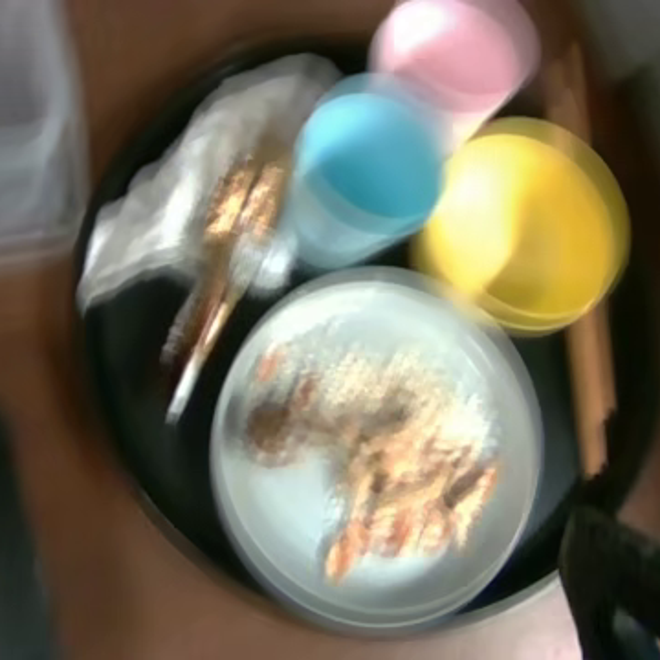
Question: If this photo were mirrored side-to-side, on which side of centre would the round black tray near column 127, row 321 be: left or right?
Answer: Right

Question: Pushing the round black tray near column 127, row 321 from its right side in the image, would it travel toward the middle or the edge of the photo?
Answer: The edge

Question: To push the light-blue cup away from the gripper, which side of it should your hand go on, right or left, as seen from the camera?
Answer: Left

